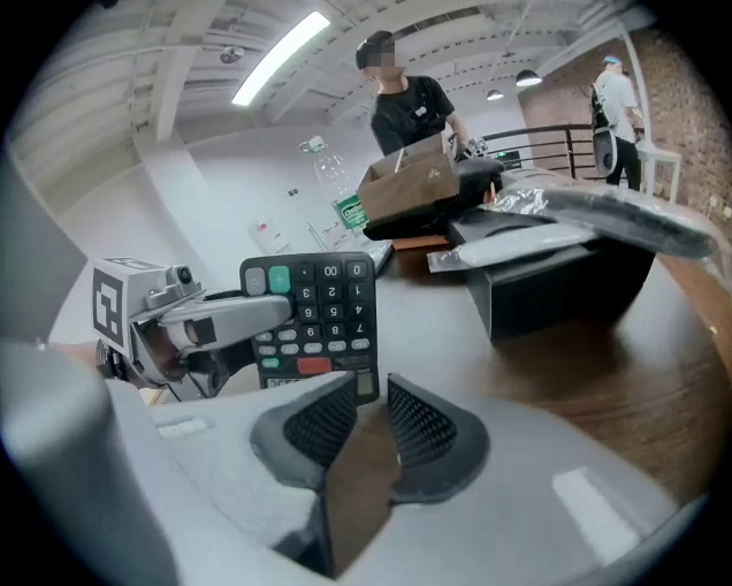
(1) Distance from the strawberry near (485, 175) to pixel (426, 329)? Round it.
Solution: I'd need a view that shows the strawberry, and this one doesn't.
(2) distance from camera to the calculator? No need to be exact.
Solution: 143 millimetres
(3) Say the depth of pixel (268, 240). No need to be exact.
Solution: 2032 millimetres
